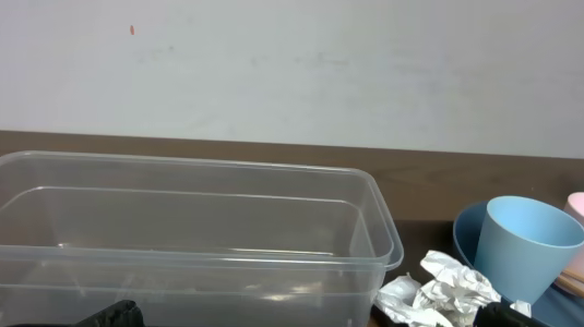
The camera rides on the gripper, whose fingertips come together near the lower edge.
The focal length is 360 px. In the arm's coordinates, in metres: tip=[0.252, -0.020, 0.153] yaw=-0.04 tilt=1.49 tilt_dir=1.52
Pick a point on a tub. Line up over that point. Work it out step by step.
Tub: pixel (176, 240)
Where the gripper would land: below the picture
Gap right in the picture ~ -0.120 m
Gap up in the picture ~ 0.218 m
Picture right, in the arm's axes = (cos(yaw), sin(yaw)) = (cos(-0.04), sin(-0.04)) = (0.999, -0.040)
Picture up, in the arm's axes = (-sin(yaw), cos(yaw)) = (0.040, 0.999)
Move = gap right * picture right + gap up * picture up = -0.120 * (0.999, -0.040) + 0.218 * (0.040, 0.999) = (-0.111, 0.223) m
New position = tip + move = (0.252, -0.020) + (-0.111, 0.223) = (0.141, 0.203) m
Length of the move = sqrt((-0.111)**2 + 0.223**2) = 0.249 m
Lined up to begin with (within 0.02 m)? 0.249 >= 0.02, so no
